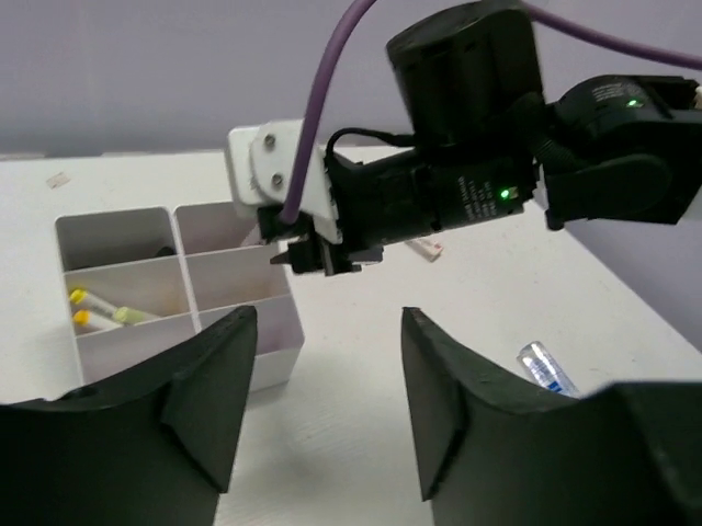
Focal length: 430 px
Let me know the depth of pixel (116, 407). 63mm
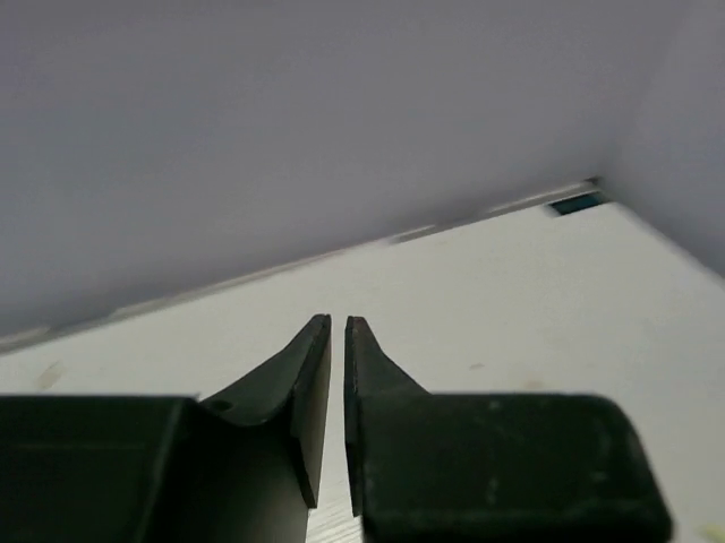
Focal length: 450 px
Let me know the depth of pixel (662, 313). 524mm
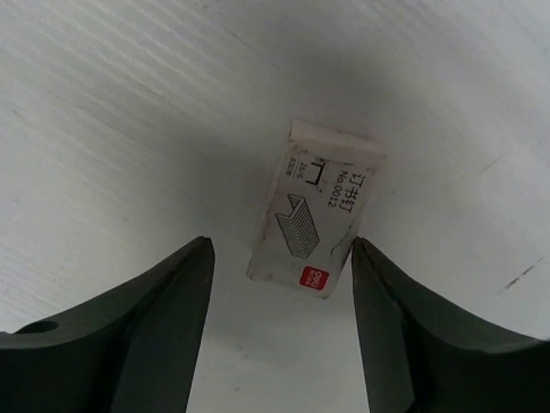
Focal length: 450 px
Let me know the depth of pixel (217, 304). 179mm
